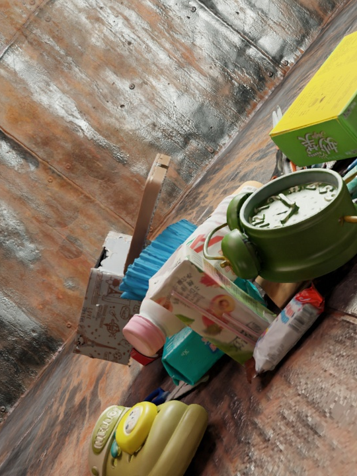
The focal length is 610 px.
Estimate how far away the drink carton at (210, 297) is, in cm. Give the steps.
Endpoints: (160, 268), (257, 340)
Real size ≈ 11.2 cm
Apparent size = √((257 − 160)² + (340 − 268)²) = 121 px
Distance = focal length × real size ÷ apparent size = 610 × 11.2 ÷ 121 = 56.5 cm
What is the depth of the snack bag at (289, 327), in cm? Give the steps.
Endpoints: (320, 293), (249, 380)
Real size ≈ 9.6 cm
Apparent size = √((320 − 249)² + (380 − 293)²) = 112 px
Distance = focal length × real size ÷ apparent size = 610 × 9.6 ÷ 112 = 52.3 cm
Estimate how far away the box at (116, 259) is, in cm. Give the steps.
Endpoints: (158, 153), (115, 362)
Real size ≈ 29.4 cm
Apparent size = √((158 − 115)² + (362 − 153)²) = 213 px
Distance = focal length × real size ÷ apparent size = 610 × 29.4 ÷ 213 = 84.2 cm
